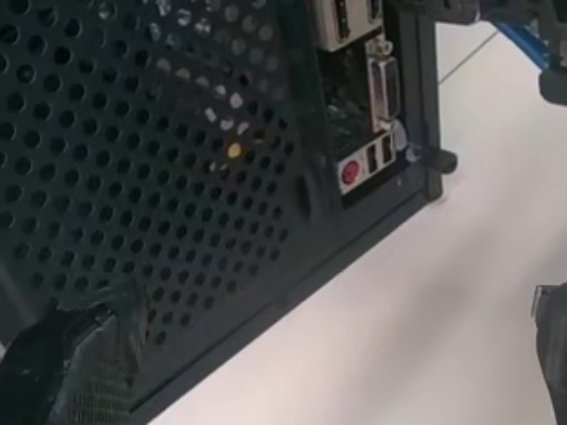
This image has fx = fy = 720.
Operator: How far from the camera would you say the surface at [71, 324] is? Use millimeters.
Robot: 85
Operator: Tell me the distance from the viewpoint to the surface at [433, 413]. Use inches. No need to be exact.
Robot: 9
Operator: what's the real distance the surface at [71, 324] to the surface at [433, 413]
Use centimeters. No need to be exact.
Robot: 18
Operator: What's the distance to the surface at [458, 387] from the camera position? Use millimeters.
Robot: 241
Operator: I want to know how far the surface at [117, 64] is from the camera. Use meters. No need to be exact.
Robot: 0.19
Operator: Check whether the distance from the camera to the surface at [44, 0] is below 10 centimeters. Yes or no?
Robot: no
